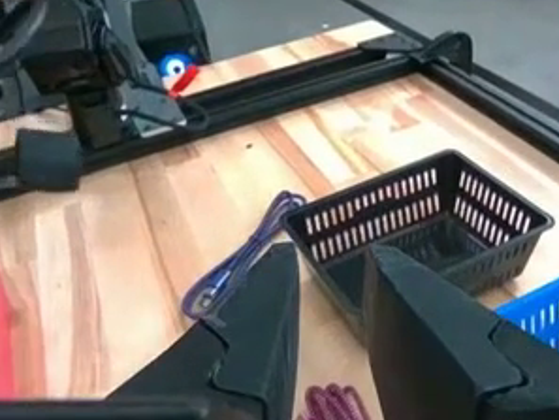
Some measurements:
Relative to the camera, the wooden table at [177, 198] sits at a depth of 575 mm.
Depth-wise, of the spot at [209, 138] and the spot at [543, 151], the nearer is the spot at [543, 151].
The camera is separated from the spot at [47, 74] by 561 mm.
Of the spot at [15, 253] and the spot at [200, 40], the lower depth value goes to the spot at [15, 253].
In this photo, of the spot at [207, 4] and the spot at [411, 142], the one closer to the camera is the spot at [411, 142].
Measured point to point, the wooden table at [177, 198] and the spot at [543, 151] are 339 mm apart.
